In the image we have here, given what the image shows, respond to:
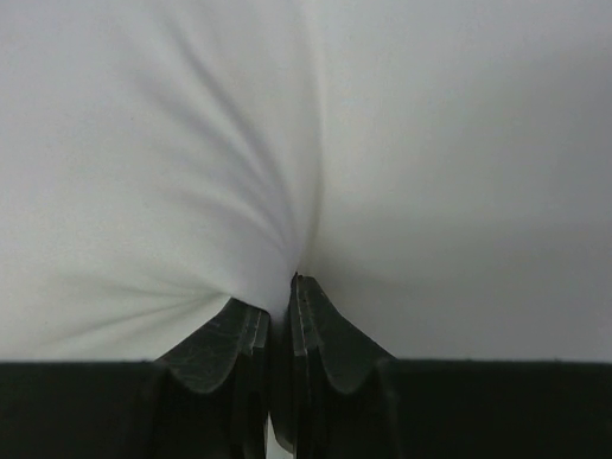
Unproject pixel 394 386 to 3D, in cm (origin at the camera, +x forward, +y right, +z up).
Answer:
(3.3, 0.6, -1.1)

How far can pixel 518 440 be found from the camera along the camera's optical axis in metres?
0.031

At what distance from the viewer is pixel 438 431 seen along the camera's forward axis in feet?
0.101

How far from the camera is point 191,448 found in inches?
1.69

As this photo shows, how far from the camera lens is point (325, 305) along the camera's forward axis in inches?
4.39

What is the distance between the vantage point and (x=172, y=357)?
7.9 cm

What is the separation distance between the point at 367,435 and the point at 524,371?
0.53 inches

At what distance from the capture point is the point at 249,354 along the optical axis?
82mm

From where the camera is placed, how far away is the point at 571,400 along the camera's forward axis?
3.3 centimetres

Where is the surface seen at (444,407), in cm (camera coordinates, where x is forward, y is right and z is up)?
(3.2, 0.9, -1.2)

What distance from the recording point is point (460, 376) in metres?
0.033

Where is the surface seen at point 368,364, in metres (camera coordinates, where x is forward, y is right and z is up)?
(0.077, 0.010, -0.022)

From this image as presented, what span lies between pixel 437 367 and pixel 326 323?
0.217ft

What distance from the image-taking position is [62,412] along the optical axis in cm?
3.0

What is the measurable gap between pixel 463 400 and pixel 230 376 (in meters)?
0.042

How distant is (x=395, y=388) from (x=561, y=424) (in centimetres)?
1.1
